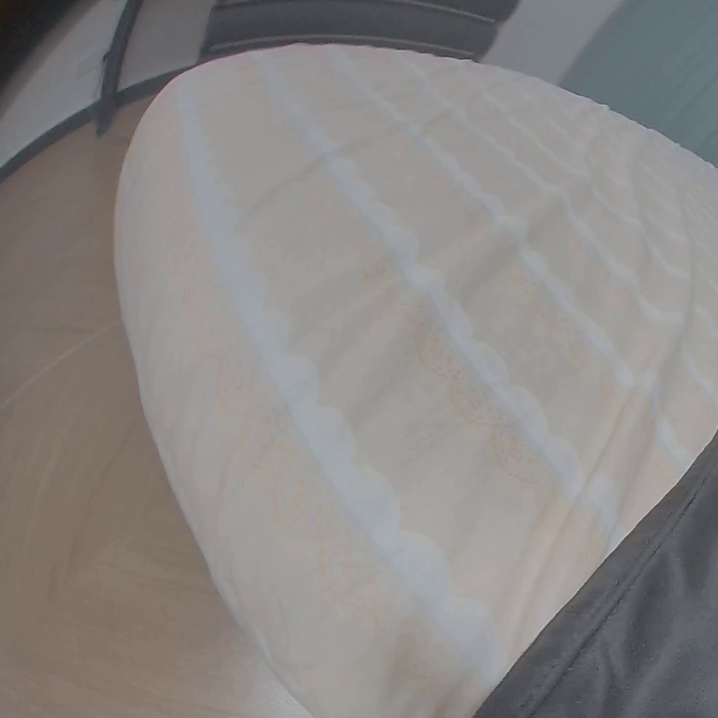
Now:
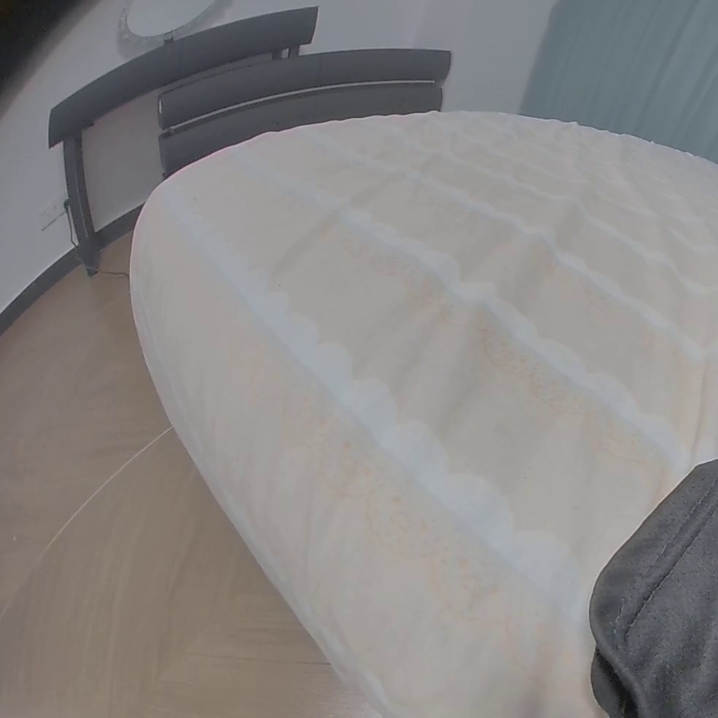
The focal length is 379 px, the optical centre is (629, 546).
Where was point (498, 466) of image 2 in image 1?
[398, 465]
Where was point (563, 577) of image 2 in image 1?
[434, 579]
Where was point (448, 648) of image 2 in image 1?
[324, 623]
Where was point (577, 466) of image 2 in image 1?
[471, 477]
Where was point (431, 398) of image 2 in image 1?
[352, 386]
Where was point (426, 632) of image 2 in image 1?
[308, 606]
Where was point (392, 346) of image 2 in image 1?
[330, 324]
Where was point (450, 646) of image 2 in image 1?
[326, 622]
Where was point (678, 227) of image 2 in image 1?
[659, 243]
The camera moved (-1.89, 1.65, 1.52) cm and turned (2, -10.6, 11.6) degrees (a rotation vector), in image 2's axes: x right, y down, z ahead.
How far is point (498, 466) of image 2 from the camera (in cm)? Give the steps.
In image 1: (398, 465)
Lens distortion: too large to triangulate
Estimated depth ~ 11.8 cm
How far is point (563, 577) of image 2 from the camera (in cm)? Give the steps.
In image 1: (434, 579)
Lens distortion: too large to triangulate
Estimated depth ~ 11.1 cm
